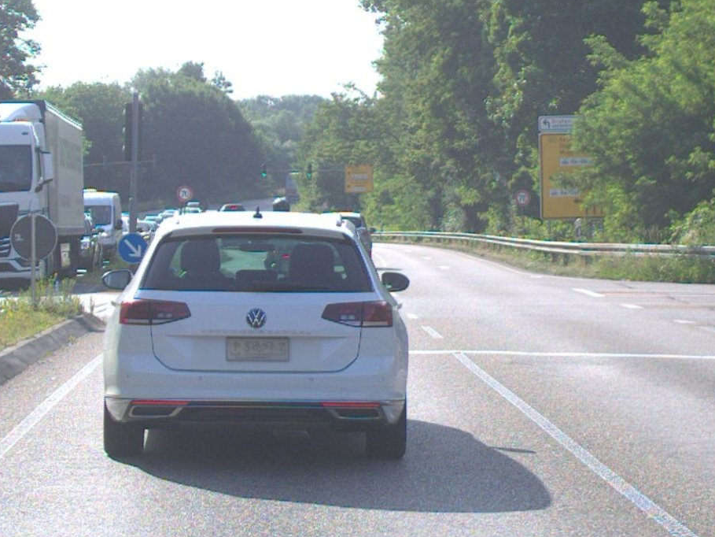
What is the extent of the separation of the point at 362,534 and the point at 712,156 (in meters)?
63.9

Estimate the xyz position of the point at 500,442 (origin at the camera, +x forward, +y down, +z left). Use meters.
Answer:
(17.36, 1.11, -0.92)

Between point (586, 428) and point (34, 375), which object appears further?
point (34, 375)

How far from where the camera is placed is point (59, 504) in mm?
13743

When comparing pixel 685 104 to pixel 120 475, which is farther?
pixel 685 104

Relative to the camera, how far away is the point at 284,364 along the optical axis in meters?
14.4

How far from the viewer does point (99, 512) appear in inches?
523

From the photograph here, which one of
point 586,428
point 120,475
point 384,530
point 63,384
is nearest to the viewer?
point 384,530

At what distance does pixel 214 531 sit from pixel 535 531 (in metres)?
1.55

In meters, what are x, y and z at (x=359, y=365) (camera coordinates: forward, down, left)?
(14.43, 0.52, -0.01)

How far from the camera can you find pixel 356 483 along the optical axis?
48.9 ft

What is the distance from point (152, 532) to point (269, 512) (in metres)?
1.03

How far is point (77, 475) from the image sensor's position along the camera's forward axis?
49.2 feet

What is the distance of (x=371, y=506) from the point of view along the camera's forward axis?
45.1ft

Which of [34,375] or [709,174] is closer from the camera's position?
[34,375]

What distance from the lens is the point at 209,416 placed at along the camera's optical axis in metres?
14.1

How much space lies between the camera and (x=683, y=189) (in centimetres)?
7669

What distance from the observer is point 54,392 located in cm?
2130

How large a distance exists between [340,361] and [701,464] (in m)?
2.89

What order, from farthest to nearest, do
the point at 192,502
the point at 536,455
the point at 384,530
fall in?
the point at 536,455 → the point at 192,502 → the point at 384,530

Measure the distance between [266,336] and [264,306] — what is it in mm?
173

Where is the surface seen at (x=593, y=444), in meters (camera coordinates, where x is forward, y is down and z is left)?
(17.26, 1.11, -1.50)

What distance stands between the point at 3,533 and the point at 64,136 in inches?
1720
